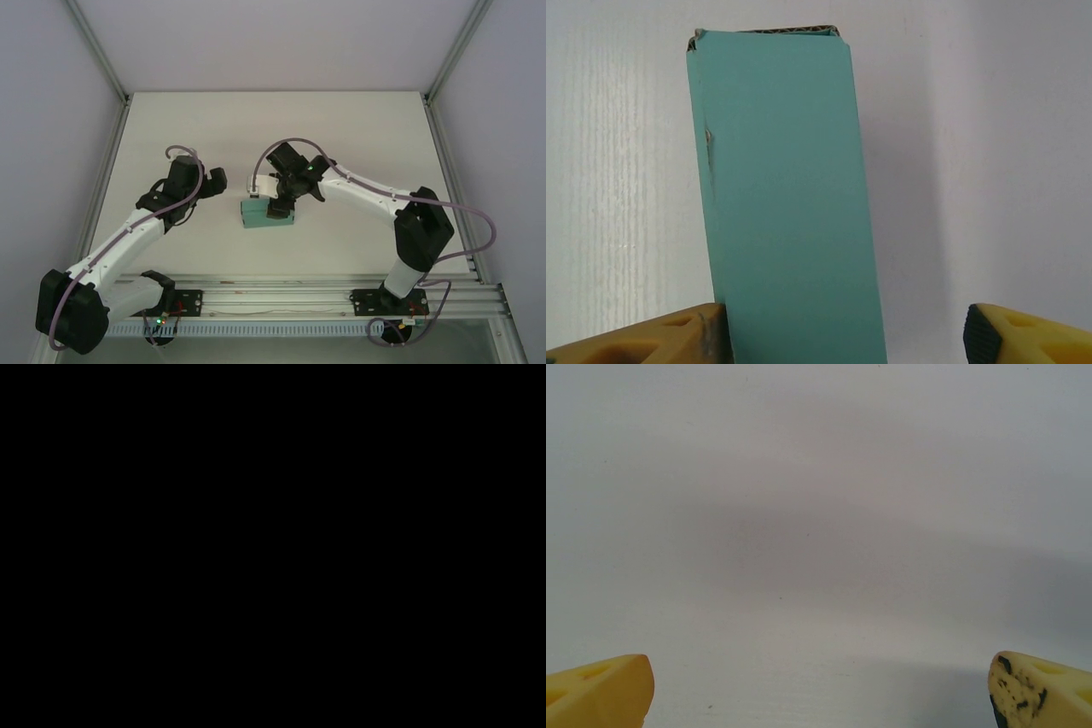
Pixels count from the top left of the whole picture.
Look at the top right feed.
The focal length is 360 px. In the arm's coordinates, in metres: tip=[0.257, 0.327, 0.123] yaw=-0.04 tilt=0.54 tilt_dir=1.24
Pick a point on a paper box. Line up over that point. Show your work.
Paper box: pixel (788, 205)
Spot straight below the gripper: (849, 324)
Gap right in the image ≈ -0.016 m
Gap up in the image ≈ 0.030 m
Image right, in the arm's axes = (cos(yaw), sin(yaw)) = (cos(-0.04), sin(-0.04)) = (0.999, -0.040)
Image up, in the arm's axes = (-sin(yaw), cos(yaw)) = (0.040, 0.999)
Move = gap right × image right + gap up × image up = -0.016 × (0.999, -0.040) + 0.030 × (0.040, 0.999) = (-0.015, 0.031) m
Goal = tip + move = (0.257, 0.327) + (-0.015, 0.031) = (0.242, 0.358) m
Length of the move = √((-0.015)² + 0.031²) = 0.034 m
Lined up to begin with (within 0.02 m)? 0.034 ≥ 0.02, so no
